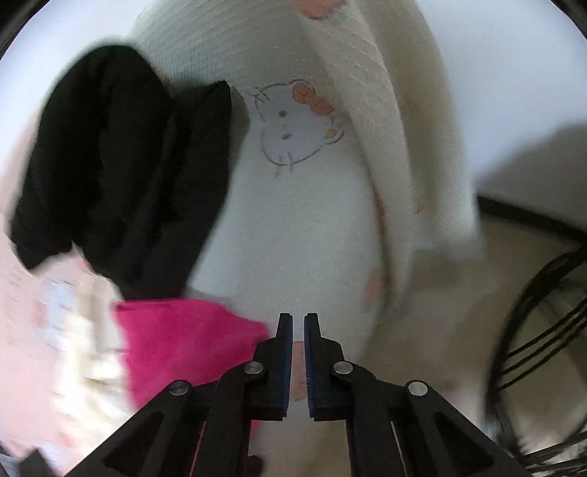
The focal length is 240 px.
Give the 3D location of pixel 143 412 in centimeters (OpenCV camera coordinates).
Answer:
(-5.3, 5.8, 5.4)

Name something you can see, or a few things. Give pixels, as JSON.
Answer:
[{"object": "white sheet", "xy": [301, 228]}, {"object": "black wire rack", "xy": [554, 337]}]

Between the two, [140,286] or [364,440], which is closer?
[364,440]

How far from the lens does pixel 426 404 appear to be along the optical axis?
58 millimetres

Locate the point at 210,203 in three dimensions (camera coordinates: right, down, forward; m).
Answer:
(-0.081, -0.034, 0.224)

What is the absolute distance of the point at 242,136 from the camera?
0.246m

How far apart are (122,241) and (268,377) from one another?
22.5 cm

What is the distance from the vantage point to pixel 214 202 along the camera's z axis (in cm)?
22.4

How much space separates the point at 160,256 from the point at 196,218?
0.057 m

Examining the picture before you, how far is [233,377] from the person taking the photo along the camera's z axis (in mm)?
74

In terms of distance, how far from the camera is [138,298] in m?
0.225

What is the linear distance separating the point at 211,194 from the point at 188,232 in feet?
0.142

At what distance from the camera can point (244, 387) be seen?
6.9 cm

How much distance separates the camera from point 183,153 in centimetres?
23.2

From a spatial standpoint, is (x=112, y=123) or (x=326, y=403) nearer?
(x=326, y=403)

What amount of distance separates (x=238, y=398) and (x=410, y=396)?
2.31 inches

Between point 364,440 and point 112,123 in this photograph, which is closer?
point 364,440

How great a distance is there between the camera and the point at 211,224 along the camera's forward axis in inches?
8.72
